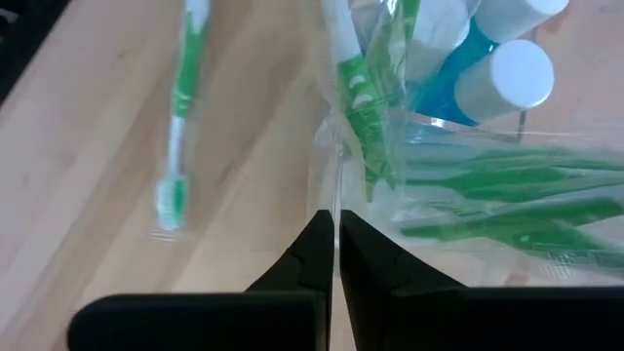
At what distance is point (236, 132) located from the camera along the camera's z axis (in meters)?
0.192

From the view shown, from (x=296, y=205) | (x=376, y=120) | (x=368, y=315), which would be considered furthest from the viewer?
(x=296, y=205)

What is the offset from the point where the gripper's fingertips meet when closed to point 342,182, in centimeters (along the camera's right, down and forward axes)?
(0.9, -1.3, 7.6)

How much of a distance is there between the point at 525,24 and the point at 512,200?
106 mm

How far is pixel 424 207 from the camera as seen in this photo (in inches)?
7.53

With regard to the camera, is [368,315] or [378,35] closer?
[368,315]

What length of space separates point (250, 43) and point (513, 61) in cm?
14.1

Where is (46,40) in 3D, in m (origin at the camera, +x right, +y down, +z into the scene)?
(-0.156, -0.079, 0.187)

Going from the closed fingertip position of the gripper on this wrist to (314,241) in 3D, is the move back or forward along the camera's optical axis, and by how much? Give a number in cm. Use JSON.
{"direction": "back", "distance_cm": 2.7}

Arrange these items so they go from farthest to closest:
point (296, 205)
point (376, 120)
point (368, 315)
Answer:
point (296, 205), point (376, 120), point (368, 315)

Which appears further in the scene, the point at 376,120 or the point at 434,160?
the point at 434,160

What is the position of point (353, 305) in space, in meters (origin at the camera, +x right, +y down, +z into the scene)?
(0.013, 0.038, 0.091)

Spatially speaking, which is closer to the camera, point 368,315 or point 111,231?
point 368,315

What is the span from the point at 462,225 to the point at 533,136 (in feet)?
0.249

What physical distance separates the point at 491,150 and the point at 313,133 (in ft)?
0.372

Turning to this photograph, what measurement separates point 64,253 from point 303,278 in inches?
7.34

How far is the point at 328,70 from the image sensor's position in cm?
19.6

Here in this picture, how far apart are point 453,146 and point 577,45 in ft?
0.368

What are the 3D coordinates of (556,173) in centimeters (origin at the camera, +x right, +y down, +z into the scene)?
(15.8, 0.0, 20.2)

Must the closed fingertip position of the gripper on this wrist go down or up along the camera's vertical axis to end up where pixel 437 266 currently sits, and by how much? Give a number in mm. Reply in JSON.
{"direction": "down", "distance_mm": 39}

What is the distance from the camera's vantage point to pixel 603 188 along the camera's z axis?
0.202 meters

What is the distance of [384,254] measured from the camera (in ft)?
0.244

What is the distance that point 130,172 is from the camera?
187 millimetres

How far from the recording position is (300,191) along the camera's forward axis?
0.193m

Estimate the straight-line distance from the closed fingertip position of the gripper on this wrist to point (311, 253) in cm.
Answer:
3.6

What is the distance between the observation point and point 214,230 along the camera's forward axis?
0.619 ft

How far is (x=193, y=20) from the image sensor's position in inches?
7.25
